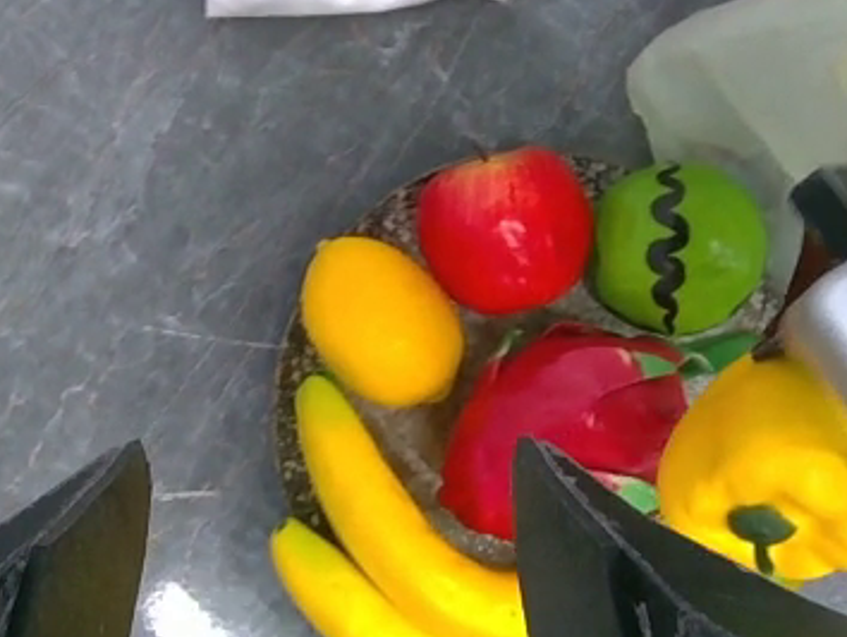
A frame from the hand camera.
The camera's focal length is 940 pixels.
(1) Does the yellow pepper at pixel x=769, y=480 lie left or right of the jaws?
Solution: right
(2) Suppose you drive the end effector forward by 500 mm. Would you still come up short of the round speckled dish at pixel x=412, y=437? Yes or no?
Solution: no
(3) Robot self-check: advance 200 mm in gripper direction; still short of the yellow pepper at pixel x=769, y=480? Yes or no?
Solution: no
(4) Advance the TCP 110 mm along its approach direction: would it remain short of the red apple at pixel x=503, y=221? Yes or no?
Solution: yes
(5) Is the round speckled dish at pixel x=412, y=437 left or right of the robot hand?
Solution: right
(6) In this wrist-cam shot, is the red apple at pixel x=503, y=221 on the left or the right side of the fingers?
Solution: right
